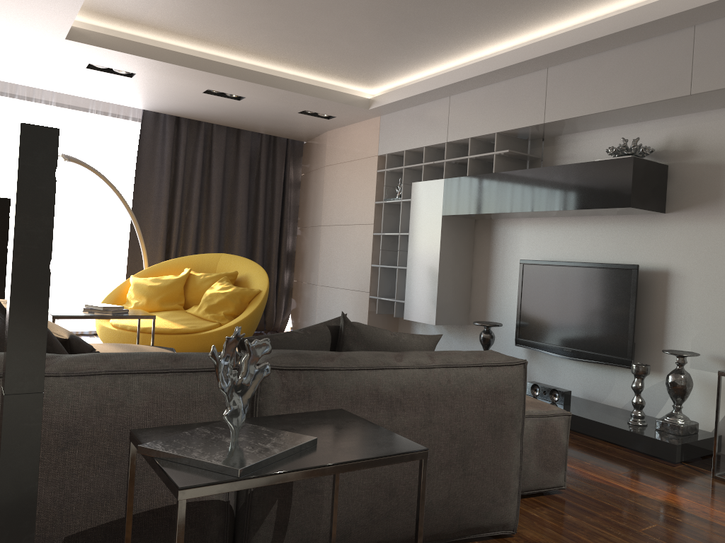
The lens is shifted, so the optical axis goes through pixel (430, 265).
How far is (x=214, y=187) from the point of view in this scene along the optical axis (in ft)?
24.2

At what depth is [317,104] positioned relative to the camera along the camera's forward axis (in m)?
6.01

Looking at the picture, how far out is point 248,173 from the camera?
25.1 feet

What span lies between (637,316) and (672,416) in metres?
0.76

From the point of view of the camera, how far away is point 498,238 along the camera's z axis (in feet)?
17.7

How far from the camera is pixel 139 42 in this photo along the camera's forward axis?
485 cm

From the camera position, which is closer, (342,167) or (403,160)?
(403,160)

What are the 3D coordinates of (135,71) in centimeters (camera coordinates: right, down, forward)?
(-250, -164, 528)

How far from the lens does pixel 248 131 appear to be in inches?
300

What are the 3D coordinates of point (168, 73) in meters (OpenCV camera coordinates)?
(-2.22, -1.63, 5.27)

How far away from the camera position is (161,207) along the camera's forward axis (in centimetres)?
698

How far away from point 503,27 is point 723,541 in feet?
11.0

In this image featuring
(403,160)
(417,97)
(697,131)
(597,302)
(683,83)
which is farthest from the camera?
(403,160)

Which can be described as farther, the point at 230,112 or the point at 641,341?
the point at 230,112

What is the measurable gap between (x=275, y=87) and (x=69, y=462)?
174 inches

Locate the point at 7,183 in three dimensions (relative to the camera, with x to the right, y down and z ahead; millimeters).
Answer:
(-4339, -840, 6381)

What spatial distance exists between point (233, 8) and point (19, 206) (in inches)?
134

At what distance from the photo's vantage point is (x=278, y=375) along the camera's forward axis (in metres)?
1.96

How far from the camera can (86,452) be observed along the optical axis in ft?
5.53

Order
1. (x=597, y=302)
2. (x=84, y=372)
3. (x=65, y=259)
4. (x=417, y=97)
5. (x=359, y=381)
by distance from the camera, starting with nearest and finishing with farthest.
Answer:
(x=84, y=372)
(x=359, y=381)
(x=597, y=302)
(x=417, y=97)
(x=65, y=259)

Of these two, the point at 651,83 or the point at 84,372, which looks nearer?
the point at 84,372

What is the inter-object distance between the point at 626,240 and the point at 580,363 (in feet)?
3.19

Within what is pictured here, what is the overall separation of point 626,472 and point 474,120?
3032mm
